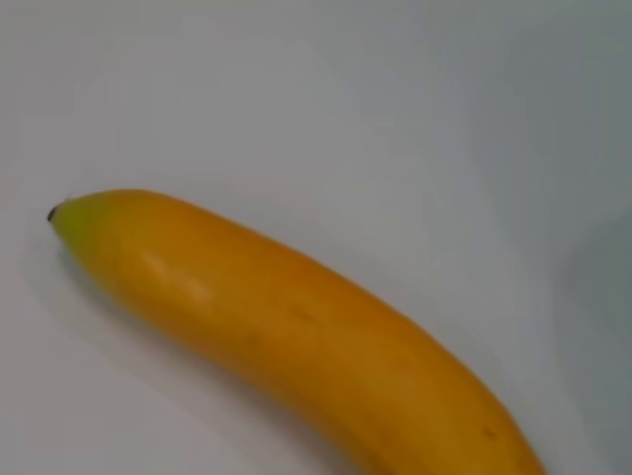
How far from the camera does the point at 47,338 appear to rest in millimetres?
231

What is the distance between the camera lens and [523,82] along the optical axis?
1.039 ft

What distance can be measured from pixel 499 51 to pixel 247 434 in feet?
0.655

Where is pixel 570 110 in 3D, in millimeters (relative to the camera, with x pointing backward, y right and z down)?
(-309, 103, -52)

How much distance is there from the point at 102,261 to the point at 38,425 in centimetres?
4.8

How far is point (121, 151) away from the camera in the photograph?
27.6cm

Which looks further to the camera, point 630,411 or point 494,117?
point 494,117

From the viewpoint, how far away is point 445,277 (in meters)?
0.256

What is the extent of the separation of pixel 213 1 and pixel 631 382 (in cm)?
22.3

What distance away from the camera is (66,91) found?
11.48 inches

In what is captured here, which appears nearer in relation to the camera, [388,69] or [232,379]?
[232,379]

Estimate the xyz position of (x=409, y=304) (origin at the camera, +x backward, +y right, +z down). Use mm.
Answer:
(-249, 30, 22)

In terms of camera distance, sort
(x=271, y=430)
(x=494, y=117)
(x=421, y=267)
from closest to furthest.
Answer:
1. (x=271, y=430)
2. (x=421, y=267)
3. (x=494, y=117)

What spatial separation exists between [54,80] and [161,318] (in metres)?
0.131

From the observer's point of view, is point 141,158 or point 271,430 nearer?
point 271,430

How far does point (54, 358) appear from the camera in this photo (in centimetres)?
22.7

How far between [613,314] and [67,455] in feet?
0.568

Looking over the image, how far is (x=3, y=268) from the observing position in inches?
9.60

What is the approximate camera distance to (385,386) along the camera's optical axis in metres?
0.190

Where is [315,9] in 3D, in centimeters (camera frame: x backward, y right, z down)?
(-33.3, 0.0, -10.0)

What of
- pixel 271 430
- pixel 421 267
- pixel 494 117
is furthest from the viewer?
pixel 494 117

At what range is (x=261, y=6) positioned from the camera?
13.02 inches

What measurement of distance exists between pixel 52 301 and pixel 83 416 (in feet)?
0.131
